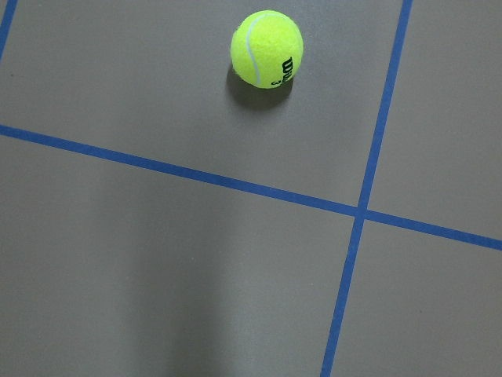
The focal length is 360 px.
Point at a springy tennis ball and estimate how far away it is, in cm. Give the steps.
Location: (267, 48)
Edge pixels: (233, 32), (299, 65)
Span in the image = sqrt((299 - 233)^2 + (65 - 32)^2) = 74 px
True span: about 6.7 cm
Distance from the camera = focal length * true span / span in the image = 360 * 6.7 / 74 = 32.6 cm
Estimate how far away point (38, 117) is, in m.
0.37
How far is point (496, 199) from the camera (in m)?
0.38
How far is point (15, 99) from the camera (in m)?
0.37
